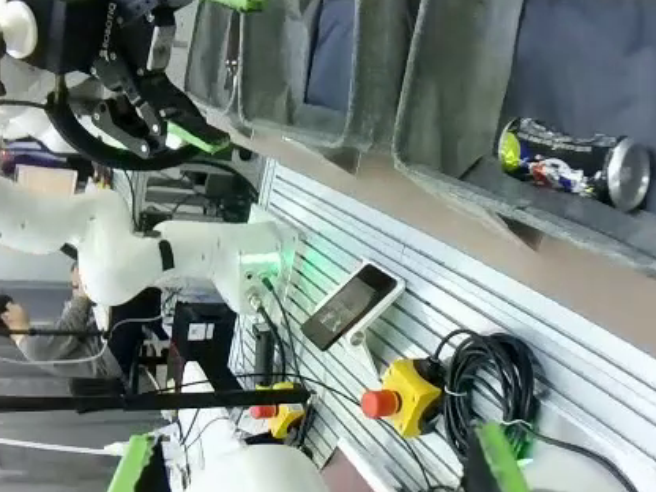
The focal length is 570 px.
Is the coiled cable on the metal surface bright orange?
No, the coiled cable is black.
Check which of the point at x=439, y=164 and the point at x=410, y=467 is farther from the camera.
The point at x=410, y=467
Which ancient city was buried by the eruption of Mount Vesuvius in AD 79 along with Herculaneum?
Pompeii
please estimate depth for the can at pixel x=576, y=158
0.374 m
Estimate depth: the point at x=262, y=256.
1.102 m
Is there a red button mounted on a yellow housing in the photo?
Yes, a red button on a yellow housing is visible.
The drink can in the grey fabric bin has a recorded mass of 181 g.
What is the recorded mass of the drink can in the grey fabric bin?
181 g
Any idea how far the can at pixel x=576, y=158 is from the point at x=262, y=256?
0.793 m
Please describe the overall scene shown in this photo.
The photo shows a robotics workspace, turned on its side, with white robot arms near a ridged metal surface. Grey fabric bins, one holding a drink can, stand along one side, while emergency-stop-style buttons, cables and a small device with a screen are on the metal surface. A person is partly visible in the background.
